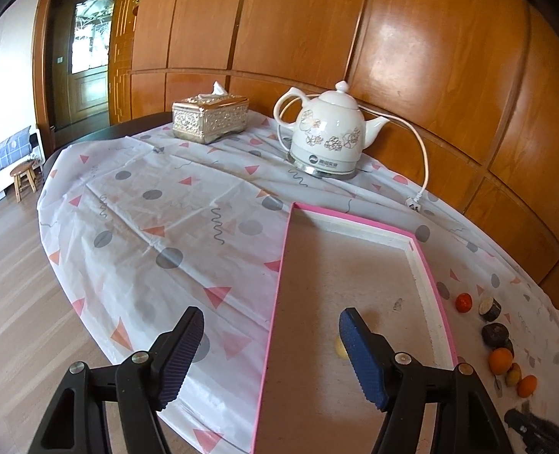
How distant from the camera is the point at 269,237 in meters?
0.287

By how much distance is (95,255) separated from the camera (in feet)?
0.693

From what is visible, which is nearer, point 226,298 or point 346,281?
point 226,298

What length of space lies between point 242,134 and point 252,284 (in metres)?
0.461

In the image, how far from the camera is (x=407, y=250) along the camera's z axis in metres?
0.306

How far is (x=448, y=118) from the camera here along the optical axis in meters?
0.383

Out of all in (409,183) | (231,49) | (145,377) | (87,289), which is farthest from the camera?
(231,49)

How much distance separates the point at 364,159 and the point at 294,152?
181 mm

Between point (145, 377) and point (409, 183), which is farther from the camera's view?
point (409, 183)

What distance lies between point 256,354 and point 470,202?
0.573m

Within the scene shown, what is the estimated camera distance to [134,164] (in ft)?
1.262

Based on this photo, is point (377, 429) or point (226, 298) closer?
point (377, 429)

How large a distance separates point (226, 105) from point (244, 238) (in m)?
0.375

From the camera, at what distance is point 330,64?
47.6 cm

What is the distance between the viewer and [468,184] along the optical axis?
41.7 cm

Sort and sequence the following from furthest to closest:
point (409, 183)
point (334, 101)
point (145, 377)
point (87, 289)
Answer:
1. point (409, 183)
2. point (334, 101)
3. point (87, 289)
4. point (145, 377)

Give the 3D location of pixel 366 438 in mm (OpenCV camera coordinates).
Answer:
(72, 164, 119)

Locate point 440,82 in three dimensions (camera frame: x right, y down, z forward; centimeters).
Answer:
(35.5, -32.7, 35.3)

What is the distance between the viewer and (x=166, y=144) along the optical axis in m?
0.466

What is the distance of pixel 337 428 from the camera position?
12.6 cm

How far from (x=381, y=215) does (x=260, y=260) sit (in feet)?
0.732

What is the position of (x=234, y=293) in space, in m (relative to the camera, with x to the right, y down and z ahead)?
(-0.042, 0.062, 0.213)
